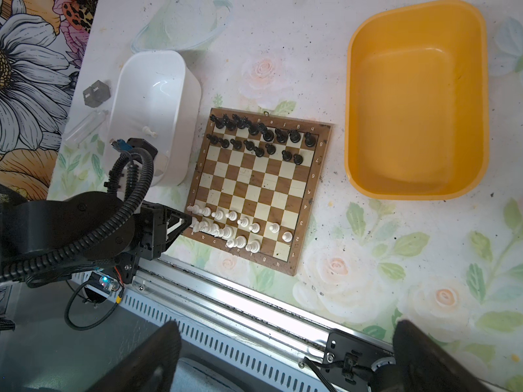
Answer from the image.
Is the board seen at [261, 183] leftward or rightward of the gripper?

left

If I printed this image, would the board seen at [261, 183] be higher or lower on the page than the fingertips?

higher

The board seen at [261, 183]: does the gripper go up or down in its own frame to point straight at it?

down

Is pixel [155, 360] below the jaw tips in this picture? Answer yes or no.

yes

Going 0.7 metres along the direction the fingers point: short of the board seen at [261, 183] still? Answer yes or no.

no

